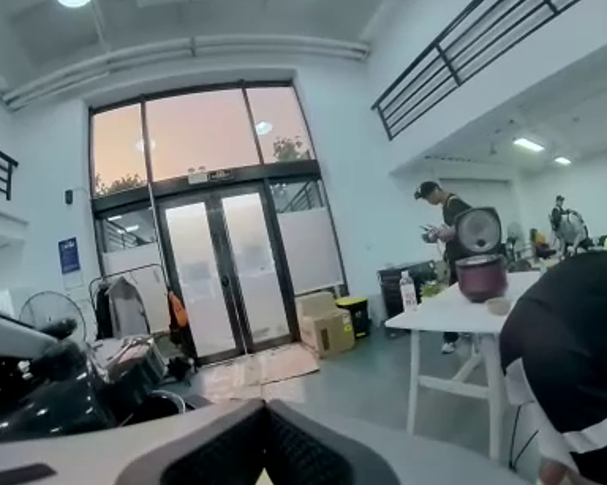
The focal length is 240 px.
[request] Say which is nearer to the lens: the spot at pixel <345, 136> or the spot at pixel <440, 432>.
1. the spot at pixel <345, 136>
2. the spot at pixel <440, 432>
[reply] 2
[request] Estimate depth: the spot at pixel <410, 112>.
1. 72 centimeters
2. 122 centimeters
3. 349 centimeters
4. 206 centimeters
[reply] 3
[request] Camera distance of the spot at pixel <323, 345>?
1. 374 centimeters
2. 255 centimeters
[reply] 2
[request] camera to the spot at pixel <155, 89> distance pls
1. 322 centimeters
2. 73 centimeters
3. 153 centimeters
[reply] 1
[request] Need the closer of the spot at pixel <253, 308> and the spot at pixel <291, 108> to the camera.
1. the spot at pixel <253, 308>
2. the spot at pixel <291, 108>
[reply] 1
